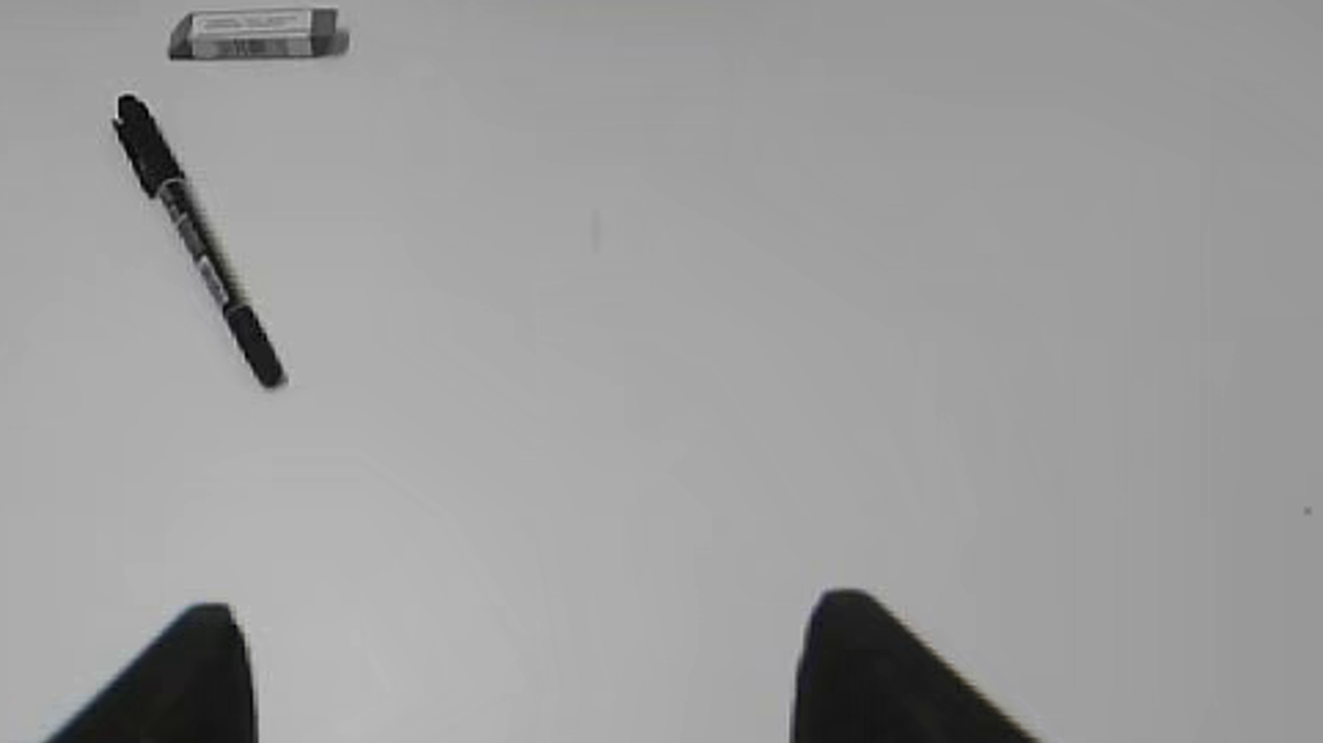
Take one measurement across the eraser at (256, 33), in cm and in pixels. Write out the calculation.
True size ≈ 6.2 cm
Endpoints: (171, 37), (336, 31)
Size in the image = sqrt((336 - 171)^2 + (37 - 31)^2) = 165 px
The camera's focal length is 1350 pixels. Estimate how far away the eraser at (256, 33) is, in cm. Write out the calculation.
Depth = focal length * true size / size in the image = 1350 * 6.2 / 165 = 50.7 cm
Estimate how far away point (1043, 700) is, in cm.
34.9
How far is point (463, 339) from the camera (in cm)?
42.6
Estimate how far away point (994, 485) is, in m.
0.384
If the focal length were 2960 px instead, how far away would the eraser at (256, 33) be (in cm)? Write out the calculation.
Depth = focal length * true size / size in the image = 2960 * 6.2 / 165 = 111.2 cm
